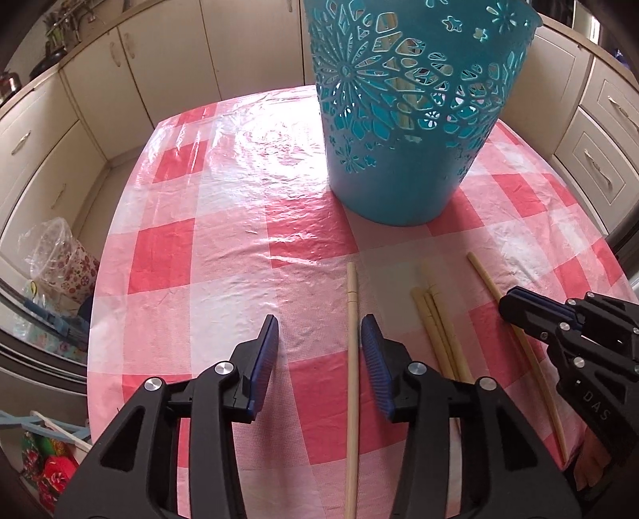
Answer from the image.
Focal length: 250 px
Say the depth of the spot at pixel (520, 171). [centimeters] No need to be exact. 20 centimeters
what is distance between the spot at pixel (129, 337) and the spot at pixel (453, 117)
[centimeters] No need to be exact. 22 centimeters
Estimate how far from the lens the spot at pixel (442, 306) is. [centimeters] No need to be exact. 13 centimeters
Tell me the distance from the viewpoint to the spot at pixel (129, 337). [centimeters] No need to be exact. 12 centimeters
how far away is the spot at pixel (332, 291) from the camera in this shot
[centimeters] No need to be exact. 14 centimeters
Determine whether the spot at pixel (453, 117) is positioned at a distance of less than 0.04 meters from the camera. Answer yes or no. no
